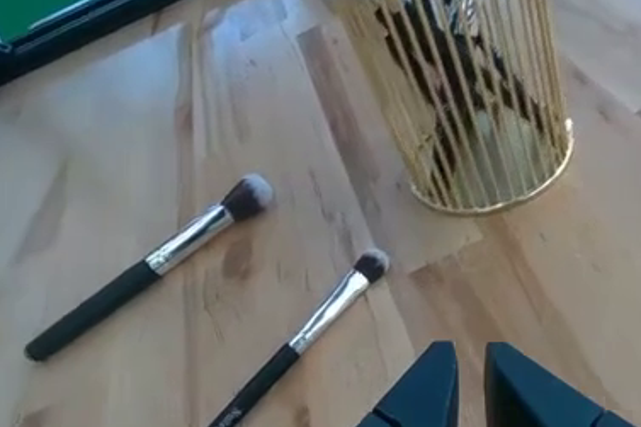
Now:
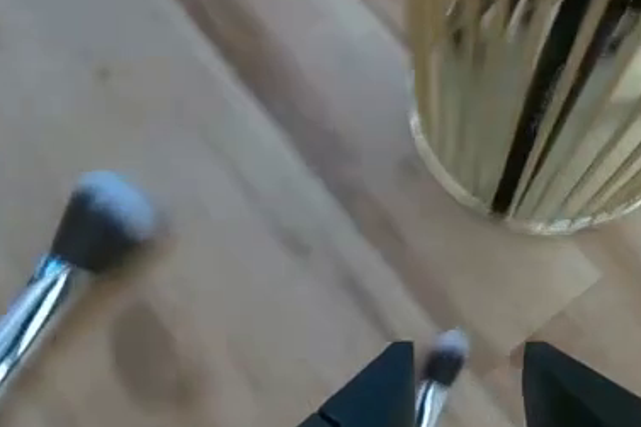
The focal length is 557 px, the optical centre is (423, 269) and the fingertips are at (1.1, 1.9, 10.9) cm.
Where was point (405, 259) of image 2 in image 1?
[378, 225]
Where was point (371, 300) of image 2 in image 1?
[352, 242]
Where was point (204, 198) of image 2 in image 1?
[297, 194]
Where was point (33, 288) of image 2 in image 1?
[207, 216]
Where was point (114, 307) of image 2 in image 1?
[235, 238]
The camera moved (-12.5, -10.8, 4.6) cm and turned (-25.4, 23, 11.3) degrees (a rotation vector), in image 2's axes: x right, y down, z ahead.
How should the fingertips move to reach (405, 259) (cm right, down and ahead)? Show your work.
Match in image 1: (378, 225)
Lens distortion: small
Corrected for the turn = (378, 225) rotated by (25.4, -23, -11.3) degrees = (60, -40)
Disparity in x = 60 - 405 = -345 px
Pixels from centre = 60 - 423 = -363 px
Depth = (focal length * move right - pixels from centre * move ahead) / disparity = (557 * (-12.5) - (-363) * 4.6) / (-345) = (-6962.5 - (-1669.8)) / (-345) = -5292.7 / (-345) = 15.3 cm
Right of the camera = (x - centre x) * depth / focal length = (405 - 423) * 15.3 / 557 = -0.5 cm
Down from the camera = (y - centre y) * depth / focal length = (259 - 269) * 15.3 / 557 = -0.3 cm
Offset = (right, down, depth) - fingertips = (-0.5, -0.3, 15.3) - (1.1, 1.9, 10.9) = (-1.6, -2.2, 4.4) cm
Between the fingers? no
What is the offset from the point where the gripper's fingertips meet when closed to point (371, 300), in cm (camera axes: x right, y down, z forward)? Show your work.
Match in image 1: (352, 242)
Lens distortion: small
Corrected for the turn = (352, 242) rotated by (25.4, -23, -11.3) degrees = (30, -12)
Disparity in x = 30 - 371 = -341 px
Pixels from centre = 30 - 423 = -393 px
Depth = (focal length * move right - pixels from centre * move ahead) / disparity = (557 * (-12.5) - (-393) * 4.6) / (-341) = (-6962.5 - (-1807.8)) / (-341) = -5154.7 / (-341) = 15.1 cm
Right of the camera = (x - centre x) * depth / focal length = (371 - 423) * 15.1 / 557 = -1.4 cm
Down from the camera = (y - centre y) * depth / focal length = (300 - 269) * 15.1 / 557 = 0.8 cm
Offset = (right, down, depth) - fingertips = (-1.4, 0.8, 15.1) - (1.1, 1.9, 10.9) = (-2.5, -1.1, 4.2) cm
Between the fingers? no
